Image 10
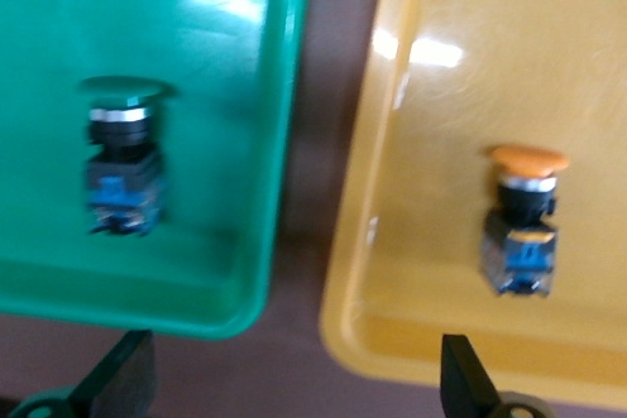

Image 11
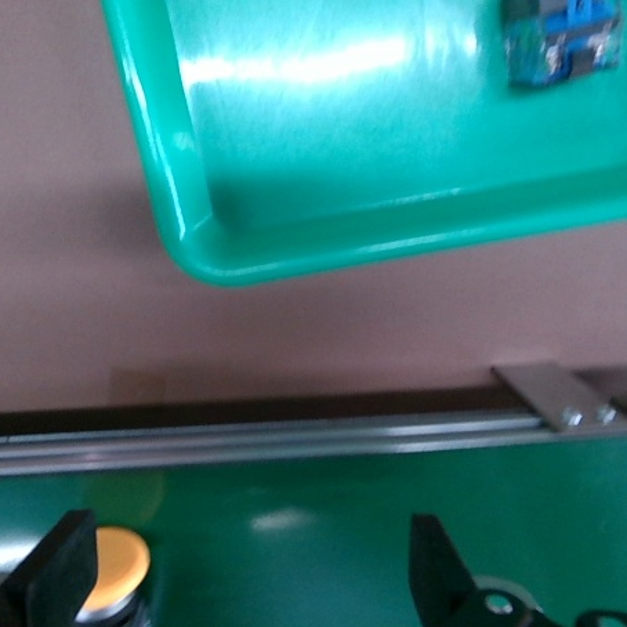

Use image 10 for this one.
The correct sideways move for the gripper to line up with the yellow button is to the right.
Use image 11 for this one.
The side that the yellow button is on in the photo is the left.
